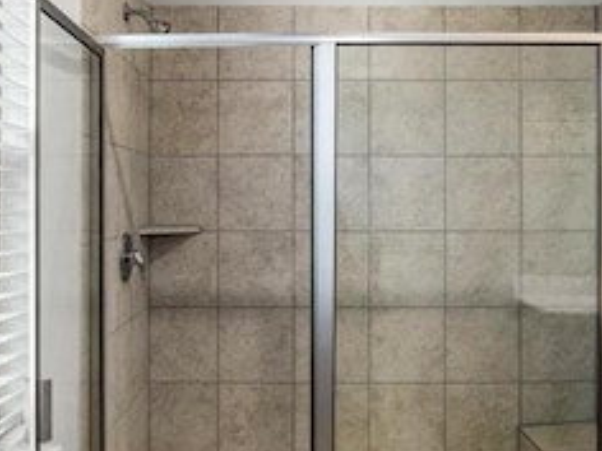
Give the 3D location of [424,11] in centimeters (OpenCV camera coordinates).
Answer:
(49, -85, 363)

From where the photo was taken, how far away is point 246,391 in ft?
10.4

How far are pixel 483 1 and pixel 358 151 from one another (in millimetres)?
1392

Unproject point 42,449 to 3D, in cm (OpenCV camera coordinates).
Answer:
(-55, 47, 193)

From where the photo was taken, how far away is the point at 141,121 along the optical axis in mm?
2925

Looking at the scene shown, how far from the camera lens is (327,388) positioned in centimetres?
257

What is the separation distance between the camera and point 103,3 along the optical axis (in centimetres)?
267

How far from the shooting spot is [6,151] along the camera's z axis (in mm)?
1887

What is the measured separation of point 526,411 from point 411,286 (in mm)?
500

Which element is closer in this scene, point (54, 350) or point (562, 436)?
point (54, 350)

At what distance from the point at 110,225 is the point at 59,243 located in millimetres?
575

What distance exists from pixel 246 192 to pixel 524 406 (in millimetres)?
1137

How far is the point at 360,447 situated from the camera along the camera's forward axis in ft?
8.67

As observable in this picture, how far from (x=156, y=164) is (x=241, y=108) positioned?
34 centimetres

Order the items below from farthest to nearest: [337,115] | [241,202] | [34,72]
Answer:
[241,202] → [337,115] → [34,72]

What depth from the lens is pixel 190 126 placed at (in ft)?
10.2

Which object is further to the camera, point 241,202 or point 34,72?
point 241,202

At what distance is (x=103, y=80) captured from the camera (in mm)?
2433

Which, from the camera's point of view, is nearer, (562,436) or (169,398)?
(562,436)

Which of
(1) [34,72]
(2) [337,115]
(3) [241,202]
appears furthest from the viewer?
(3) [241,202]

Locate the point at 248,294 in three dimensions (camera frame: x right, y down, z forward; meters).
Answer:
(-0.18, 0.24, 3.14)

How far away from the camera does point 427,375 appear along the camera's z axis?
2.66m

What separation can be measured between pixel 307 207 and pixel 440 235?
47 centimetres
